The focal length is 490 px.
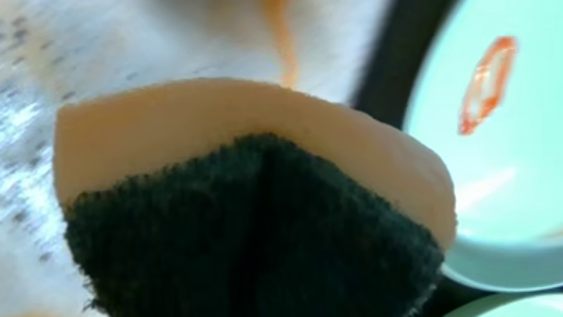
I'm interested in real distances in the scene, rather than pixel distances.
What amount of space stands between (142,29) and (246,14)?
0.040m

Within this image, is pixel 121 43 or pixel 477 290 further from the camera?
pixel 477 290

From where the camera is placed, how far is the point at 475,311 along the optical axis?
0.828ft

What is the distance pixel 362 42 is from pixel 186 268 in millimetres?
158

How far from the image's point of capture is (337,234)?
0.068 m

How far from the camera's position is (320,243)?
2.66 inches

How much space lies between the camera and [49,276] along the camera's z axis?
207 mm

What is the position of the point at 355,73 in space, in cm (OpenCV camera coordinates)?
(2.9, -3.5, 20.5)

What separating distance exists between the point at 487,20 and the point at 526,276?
0.422 feet

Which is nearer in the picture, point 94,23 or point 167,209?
point 167,209

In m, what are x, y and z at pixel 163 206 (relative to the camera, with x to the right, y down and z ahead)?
(-0.015, 0.006, 0.060)

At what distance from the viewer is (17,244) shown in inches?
7.80

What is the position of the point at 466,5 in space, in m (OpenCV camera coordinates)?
(0.066, -0.056, 0.185)

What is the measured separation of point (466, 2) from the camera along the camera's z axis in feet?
0.606

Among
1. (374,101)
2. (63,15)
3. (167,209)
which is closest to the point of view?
(167,209)

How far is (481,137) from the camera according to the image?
0.218 meters

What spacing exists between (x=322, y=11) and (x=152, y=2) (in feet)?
0.216

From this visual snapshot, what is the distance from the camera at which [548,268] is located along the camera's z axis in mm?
250

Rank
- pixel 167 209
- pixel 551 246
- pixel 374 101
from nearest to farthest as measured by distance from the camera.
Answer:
pixel 167 209
pixel 374 101
pixel 551 246

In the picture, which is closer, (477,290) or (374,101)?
(374,101)

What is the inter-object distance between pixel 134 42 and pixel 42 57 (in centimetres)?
3.6

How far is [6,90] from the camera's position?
0.175m

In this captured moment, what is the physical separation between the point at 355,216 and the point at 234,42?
13.6 centimetres
